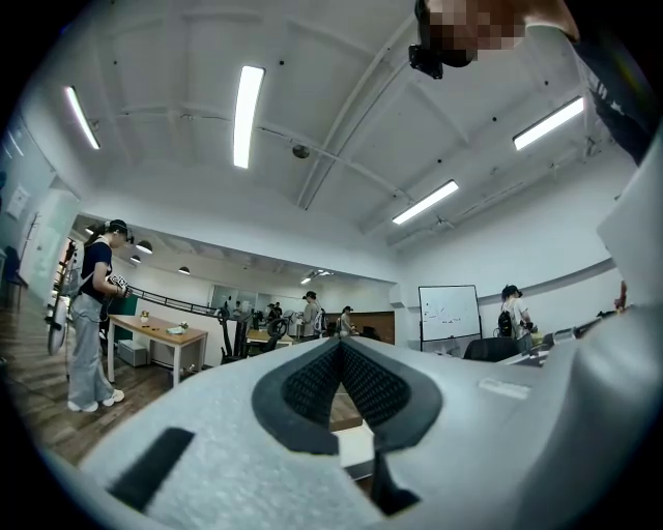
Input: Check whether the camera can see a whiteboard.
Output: yes
